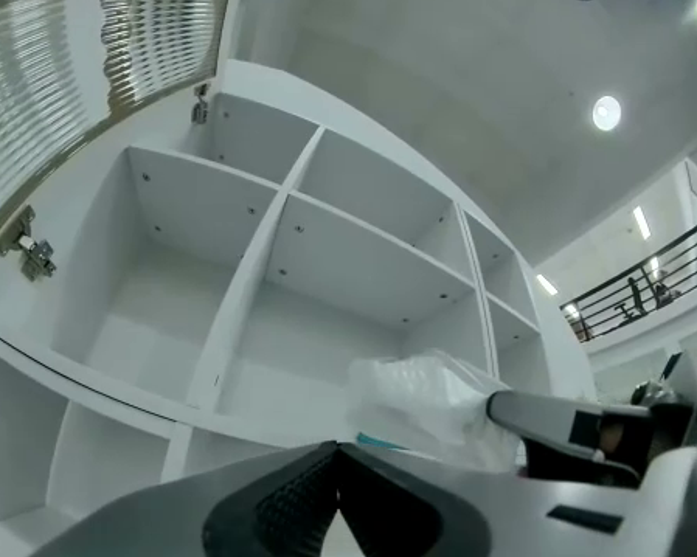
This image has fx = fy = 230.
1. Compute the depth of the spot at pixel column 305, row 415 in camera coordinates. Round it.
0.40 m.
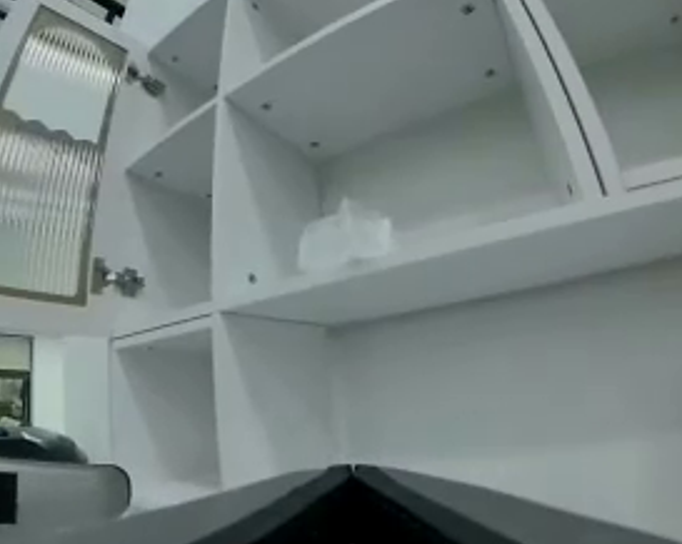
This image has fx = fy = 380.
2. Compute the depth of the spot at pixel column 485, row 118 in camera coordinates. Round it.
0.56 m.
